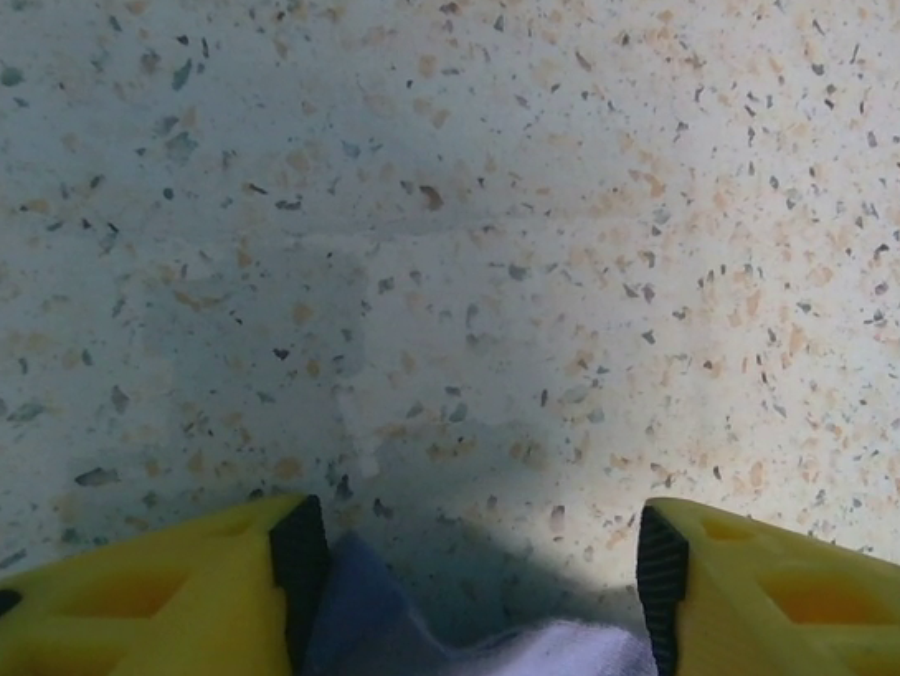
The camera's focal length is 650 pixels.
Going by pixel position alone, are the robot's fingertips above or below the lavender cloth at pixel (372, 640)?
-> above
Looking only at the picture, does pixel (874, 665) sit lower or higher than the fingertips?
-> lower
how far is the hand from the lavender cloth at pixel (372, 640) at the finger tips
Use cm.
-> 2.2 centimetres
